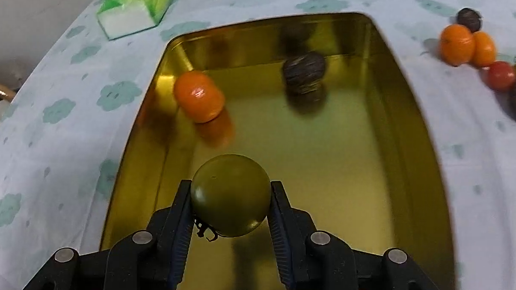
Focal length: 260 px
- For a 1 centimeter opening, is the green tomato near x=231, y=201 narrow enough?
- nope
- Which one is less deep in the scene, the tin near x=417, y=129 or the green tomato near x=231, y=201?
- the green tomato
